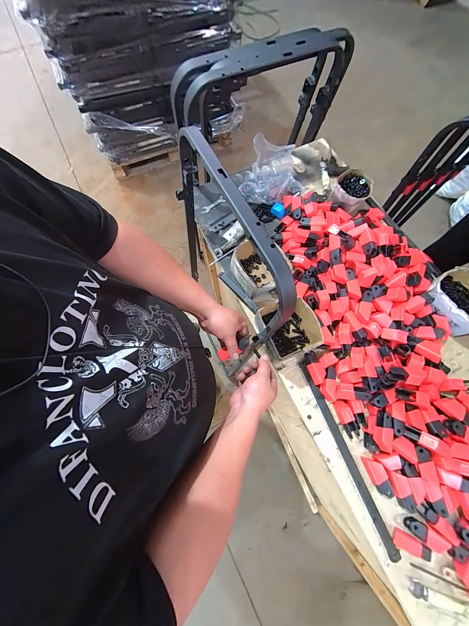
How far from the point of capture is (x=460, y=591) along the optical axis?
49.9 cm

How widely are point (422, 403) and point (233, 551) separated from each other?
128.8cm

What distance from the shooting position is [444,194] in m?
1.858

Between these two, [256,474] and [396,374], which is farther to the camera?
[256,474]

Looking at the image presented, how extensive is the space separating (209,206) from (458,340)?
90.9 centimetres

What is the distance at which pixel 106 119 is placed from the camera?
1.472 m

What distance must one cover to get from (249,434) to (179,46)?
2.053 meters

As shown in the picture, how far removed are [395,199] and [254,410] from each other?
86.2 centimetres

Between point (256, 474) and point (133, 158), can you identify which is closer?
point (256, 474)

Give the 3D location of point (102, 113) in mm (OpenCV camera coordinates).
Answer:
(-855, -1291, 1444)

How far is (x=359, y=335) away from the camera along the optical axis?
607mm

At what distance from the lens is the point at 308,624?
1.093 meters

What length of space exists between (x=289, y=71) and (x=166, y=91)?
112.1 centimetres

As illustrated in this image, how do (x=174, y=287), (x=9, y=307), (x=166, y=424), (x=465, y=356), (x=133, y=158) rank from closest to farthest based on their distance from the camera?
1. (x=9, y=307)
2. (x=166, y=424)
3. (x=174, y=287)
4. (x=465, y=356)
5. (x=133, y=158)

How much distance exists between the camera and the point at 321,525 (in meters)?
1.226

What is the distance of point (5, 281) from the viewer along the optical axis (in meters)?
0.157

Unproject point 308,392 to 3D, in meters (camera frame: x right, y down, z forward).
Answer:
(0.202, 0.215, 0.605)

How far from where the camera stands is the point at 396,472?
1.767 feet

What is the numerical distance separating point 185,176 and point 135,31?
1440 mm

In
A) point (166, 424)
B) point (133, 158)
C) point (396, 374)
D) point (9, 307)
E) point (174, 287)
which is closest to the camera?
point (9, 307)

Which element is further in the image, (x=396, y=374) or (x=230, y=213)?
(x=230, y=213)

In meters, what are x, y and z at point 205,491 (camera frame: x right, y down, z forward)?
(-0.040, 0.243, 0.304)

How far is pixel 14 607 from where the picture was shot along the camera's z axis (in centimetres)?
11.7
